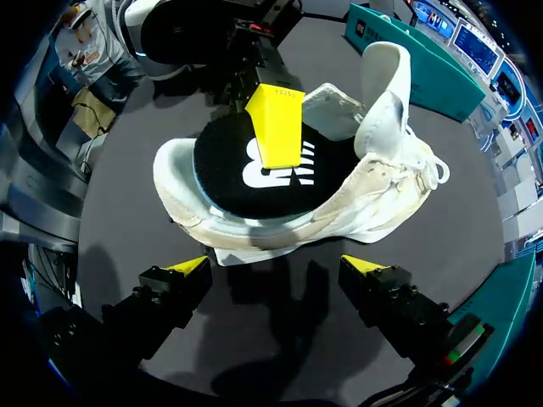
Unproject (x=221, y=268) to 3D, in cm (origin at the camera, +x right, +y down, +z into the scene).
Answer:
(-5.5, 7.5, 16.8)

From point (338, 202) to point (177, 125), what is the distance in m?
0.260

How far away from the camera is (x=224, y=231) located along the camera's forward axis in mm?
92

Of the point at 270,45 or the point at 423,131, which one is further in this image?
the point at 423,131

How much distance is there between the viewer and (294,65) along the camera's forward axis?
11.49 inches

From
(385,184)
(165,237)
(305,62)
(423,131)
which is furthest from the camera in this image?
(305,62)

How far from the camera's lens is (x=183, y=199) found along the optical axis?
8.1 centimetres

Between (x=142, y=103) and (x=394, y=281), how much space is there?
0.462m

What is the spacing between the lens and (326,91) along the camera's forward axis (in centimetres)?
9.2

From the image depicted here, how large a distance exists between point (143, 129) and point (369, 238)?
1.224 ft

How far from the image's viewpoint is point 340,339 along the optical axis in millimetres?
136

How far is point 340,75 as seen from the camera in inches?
11.10

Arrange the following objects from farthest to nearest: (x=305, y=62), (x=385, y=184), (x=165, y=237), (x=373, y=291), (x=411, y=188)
(x=305, y=62) → (x=165, y=237) → (x=411, y=188) → (x=385, y=184) → (x=373, y=291)

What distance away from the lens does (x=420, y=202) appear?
0.145 meters

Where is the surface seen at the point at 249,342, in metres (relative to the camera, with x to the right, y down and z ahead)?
(-0.027, 0.153, 0.138)

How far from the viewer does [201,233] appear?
0.304 ft

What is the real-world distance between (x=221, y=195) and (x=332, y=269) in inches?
5.51

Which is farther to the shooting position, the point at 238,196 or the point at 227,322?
the point at 227,322

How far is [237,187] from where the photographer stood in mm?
85

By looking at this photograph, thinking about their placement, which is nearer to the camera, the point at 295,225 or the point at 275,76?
the point at 275,76

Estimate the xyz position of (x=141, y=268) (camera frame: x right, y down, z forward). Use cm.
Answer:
(-16.3, 8.9, 16.1)

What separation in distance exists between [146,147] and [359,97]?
0.365 meters

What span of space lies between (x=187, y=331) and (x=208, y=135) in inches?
7.87
